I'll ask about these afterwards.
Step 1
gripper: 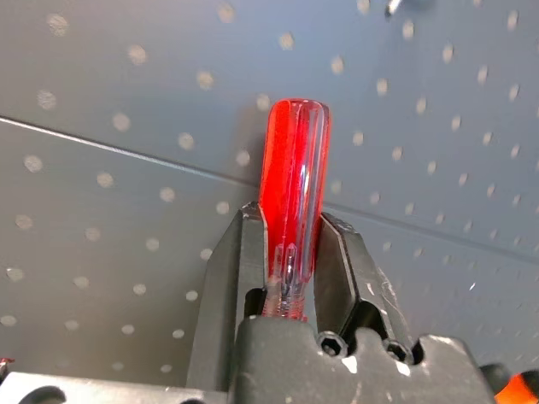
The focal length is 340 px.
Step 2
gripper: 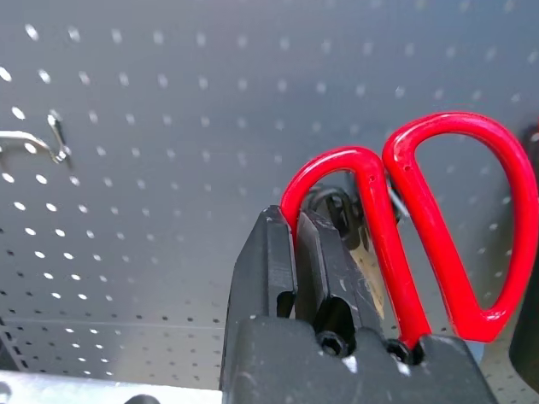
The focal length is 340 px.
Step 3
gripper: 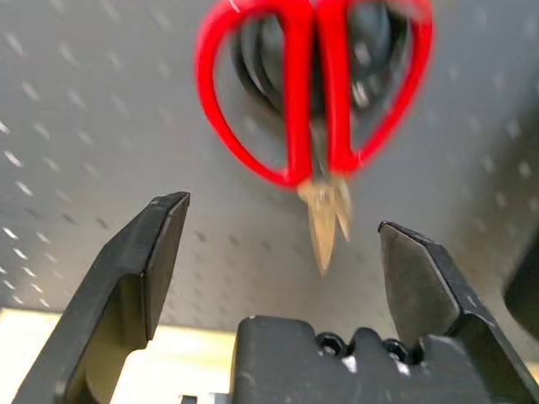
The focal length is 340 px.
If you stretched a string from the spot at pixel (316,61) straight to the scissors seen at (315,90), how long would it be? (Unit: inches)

0.4in.

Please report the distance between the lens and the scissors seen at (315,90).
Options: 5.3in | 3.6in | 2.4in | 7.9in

5.3in

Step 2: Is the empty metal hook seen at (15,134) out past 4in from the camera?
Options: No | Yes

Yes

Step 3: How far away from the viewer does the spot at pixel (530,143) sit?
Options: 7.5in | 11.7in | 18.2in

7.5in

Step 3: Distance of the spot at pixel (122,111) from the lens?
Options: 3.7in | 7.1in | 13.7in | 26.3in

7.1in

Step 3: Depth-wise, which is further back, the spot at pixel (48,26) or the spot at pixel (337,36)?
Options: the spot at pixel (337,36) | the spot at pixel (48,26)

the spot at pixel (48,26)

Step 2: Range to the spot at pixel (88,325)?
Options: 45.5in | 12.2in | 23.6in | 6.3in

12.2in

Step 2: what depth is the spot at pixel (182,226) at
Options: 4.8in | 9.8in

9.8in

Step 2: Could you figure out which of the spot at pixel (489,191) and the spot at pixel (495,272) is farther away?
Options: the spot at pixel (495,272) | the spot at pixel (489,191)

the spot at pixel (495,272)

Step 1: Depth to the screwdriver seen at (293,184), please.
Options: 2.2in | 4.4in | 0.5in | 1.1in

4.4in

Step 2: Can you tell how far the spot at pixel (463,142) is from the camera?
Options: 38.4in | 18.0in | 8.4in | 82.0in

8.4in

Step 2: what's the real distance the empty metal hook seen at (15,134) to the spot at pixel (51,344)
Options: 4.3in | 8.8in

8.8in

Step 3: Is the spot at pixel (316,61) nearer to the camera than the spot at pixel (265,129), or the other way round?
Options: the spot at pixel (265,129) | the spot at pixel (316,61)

the spot at pixel (316,61)

